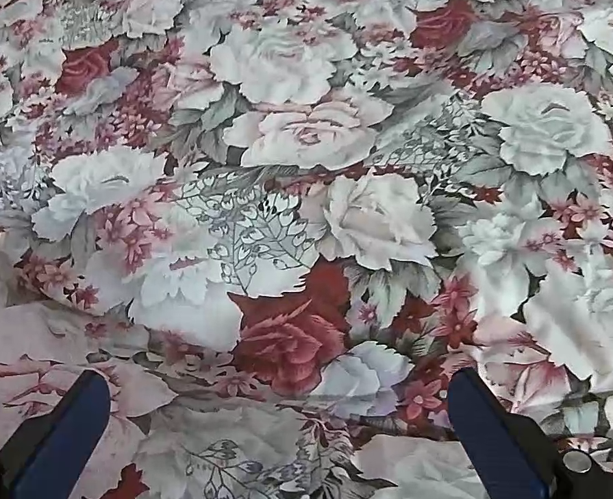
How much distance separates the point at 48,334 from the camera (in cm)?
18.7

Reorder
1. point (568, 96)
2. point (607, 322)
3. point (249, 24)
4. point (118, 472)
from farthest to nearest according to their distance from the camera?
point (249, 24), point (568, 96), point (607, 322), point (118, 472)

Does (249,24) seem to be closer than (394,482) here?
No

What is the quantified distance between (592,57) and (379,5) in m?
0.200

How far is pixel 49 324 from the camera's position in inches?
7.85

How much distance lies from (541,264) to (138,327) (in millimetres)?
223

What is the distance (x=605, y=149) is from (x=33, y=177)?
43.4 cm

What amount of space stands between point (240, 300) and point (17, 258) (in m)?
0.150

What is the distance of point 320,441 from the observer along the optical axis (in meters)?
0.156

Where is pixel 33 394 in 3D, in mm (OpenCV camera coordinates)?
(-116, 62, 146)

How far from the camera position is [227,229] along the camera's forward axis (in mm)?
236

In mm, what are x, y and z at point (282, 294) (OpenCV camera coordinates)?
(-13, 24, 225)

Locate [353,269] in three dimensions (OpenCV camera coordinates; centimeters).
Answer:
(2.5, 1.1, 22.9)

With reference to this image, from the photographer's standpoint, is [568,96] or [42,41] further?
[42,41]

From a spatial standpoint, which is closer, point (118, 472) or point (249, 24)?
point (118, 472)

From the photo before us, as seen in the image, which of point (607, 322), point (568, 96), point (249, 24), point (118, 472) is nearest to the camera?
point (118, 472)

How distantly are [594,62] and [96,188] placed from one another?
1.382 feet

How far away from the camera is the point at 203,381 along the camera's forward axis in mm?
199

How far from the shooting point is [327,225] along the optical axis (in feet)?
0.810

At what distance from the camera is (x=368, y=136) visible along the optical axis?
0.280 meters

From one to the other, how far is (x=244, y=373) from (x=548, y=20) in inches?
13.86

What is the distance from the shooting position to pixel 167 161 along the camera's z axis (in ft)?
0.924

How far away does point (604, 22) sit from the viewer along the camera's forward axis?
288 millimetres
